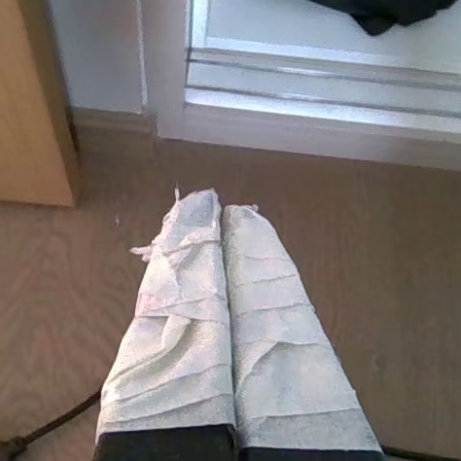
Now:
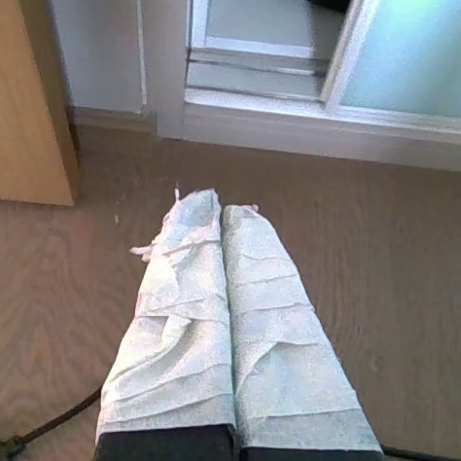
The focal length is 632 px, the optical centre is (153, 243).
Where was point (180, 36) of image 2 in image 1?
[180, 36]
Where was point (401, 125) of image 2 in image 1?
[403, 125]
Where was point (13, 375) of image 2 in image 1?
[14, 376]
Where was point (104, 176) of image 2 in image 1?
[105, 176]
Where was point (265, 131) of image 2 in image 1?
[266, 131]
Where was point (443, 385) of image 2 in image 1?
[445, 385]
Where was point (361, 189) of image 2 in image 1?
[362, 188]
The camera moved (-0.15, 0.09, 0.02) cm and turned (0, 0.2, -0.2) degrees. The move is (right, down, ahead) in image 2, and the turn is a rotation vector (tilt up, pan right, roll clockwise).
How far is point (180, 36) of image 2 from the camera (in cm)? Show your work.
Same point in image 1: (180, 36)
Lens distortion: small
Without the rotation = (180, 36) rotated by (0, -0.2, 0.2) degrees = (179, 36)
Parallax in x = 179 - 180 = -1 px, too small to triangulate
Depth by eye ≈ 68.6 cm
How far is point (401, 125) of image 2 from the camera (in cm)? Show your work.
Same point in image 1: (403, 125)
Lens distortion: small
Without the rotation = (403, 125) rotated by (0, -0.2, 0.2) degrees = (401, 126)
Parallax in y = 126 - 125 = 1 px, too small to triangulate
Depth by eye ≈ 79.3 cm
